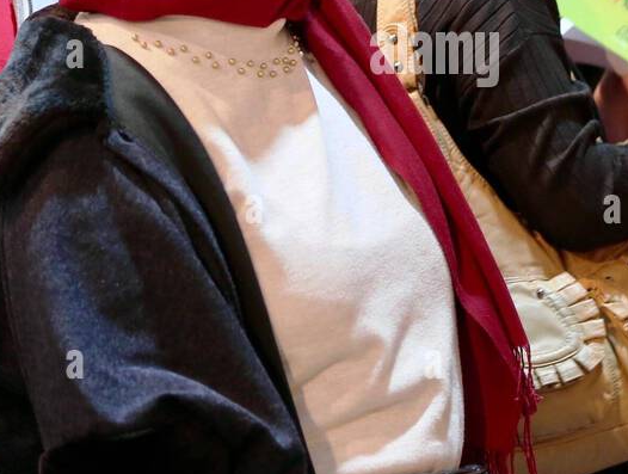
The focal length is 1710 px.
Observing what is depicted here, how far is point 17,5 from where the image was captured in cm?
227

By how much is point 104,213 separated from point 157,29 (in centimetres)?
23

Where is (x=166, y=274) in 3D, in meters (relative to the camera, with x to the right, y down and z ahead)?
(-0.14, 0.04, 1.71)

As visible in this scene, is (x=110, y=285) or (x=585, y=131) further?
(x=585, y=131)

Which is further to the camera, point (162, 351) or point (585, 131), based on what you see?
point (585, 131)

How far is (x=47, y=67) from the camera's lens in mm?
1737

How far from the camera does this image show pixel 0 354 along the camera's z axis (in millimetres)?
1850

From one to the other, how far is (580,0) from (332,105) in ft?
2.57

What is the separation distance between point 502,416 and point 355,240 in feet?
1.02

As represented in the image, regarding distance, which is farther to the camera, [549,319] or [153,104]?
[549,319]

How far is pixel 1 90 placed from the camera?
1.77 meters

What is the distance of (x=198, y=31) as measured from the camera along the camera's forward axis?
1834 millimetres

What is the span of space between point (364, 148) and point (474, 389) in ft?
1.04

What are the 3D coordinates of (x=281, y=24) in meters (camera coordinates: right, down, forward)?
(-0.04, -0.24, 1.92)

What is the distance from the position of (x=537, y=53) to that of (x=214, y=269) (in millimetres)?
602

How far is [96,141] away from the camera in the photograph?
1.71m

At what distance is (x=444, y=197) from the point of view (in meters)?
2.00

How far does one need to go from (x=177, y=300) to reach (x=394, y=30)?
58 centimetres

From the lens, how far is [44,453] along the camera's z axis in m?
1.71

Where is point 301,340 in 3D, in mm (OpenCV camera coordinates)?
(-13, 109, 1826)

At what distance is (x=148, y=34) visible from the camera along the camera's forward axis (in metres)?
1.81
